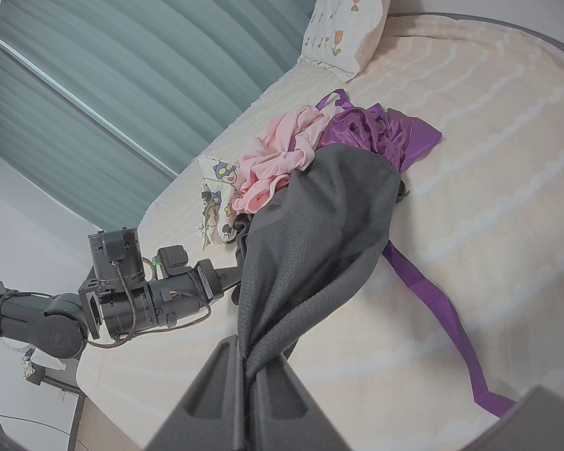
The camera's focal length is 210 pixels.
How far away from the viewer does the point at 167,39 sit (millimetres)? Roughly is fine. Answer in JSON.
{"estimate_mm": 976}

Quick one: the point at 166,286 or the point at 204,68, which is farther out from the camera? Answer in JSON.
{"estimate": "point at 204,68"}

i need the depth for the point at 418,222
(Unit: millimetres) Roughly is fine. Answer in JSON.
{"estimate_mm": 218}

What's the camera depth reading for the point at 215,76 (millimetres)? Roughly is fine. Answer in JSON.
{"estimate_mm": 1229}

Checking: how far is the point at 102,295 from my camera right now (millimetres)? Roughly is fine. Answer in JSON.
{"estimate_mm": 161}

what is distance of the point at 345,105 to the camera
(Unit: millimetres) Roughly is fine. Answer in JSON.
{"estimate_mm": 370}

